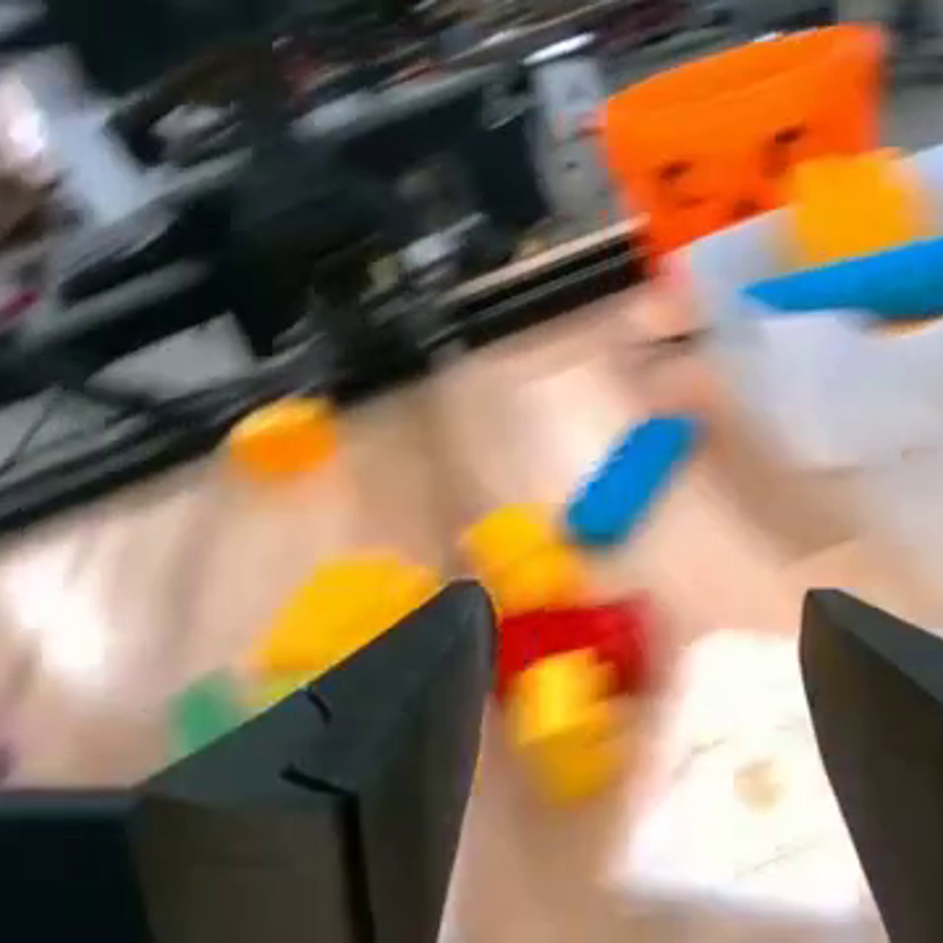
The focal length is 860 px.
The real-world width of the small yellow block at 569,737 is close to 3 centimeters.
